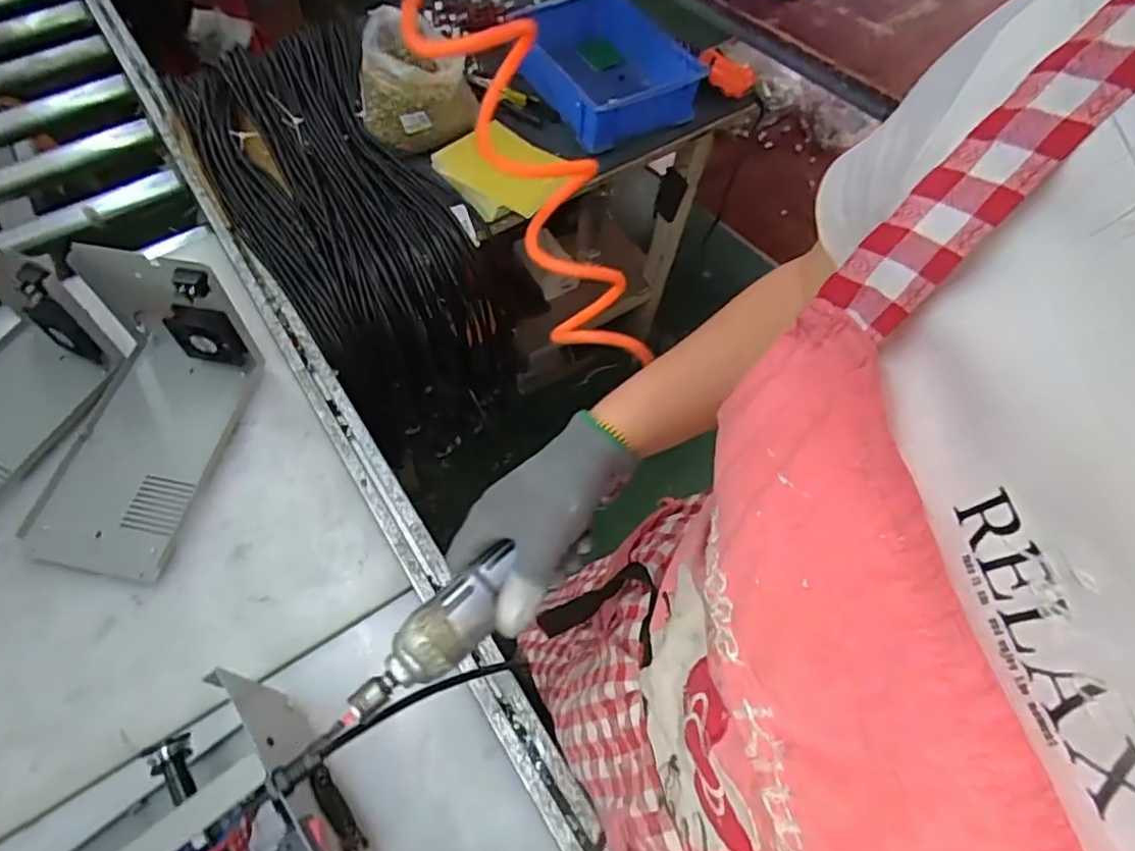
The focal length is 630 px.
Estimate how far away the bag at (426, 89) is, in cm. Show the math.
Edges: (396, 7), (396, 150)
Actual size ≈ 21.7 cm
Apparent size = 150 − 7 = 143 px
Depth = focal length × actual size / apparent size = 630 × 21.7 / 143 = 95.6 cm
